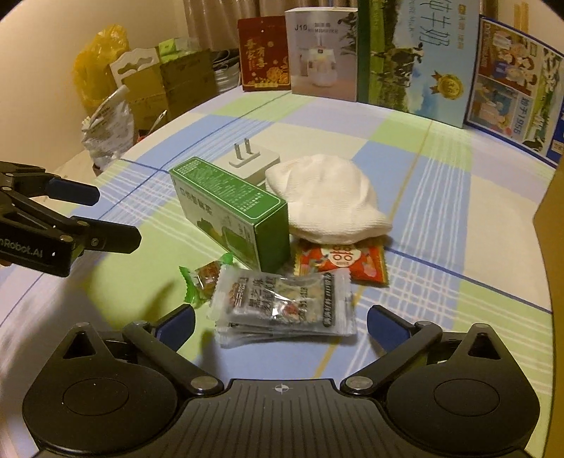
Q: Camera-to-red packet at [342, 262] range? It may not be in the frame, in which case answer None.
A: 7.0 inches
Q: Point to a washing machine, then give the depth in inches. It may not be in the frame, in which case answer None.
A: None
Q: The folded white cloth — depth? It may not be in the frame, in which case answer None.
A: 7.4 inches
